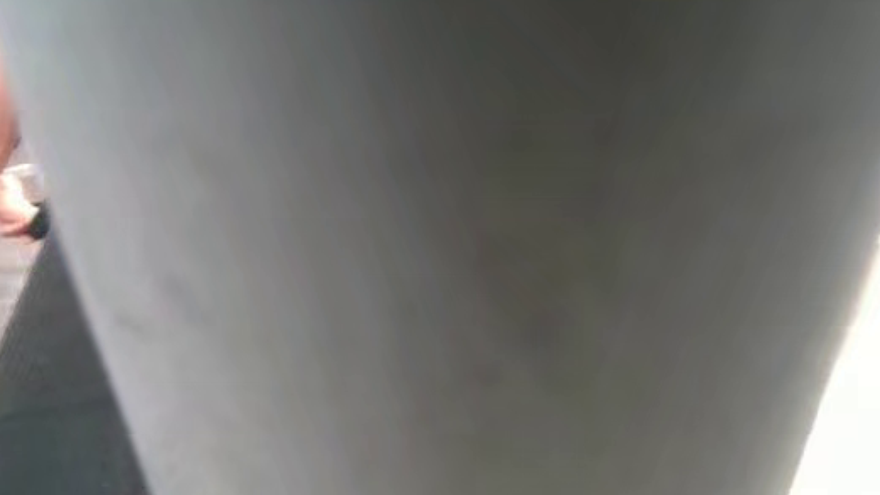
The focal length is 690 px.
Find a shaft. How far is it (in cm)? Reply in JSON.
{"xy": [453, 266], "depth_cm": 4.2}
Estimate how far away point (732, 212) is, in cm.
4.1
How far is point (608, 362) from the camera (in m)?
0.045
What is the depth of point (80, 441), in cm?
32.5
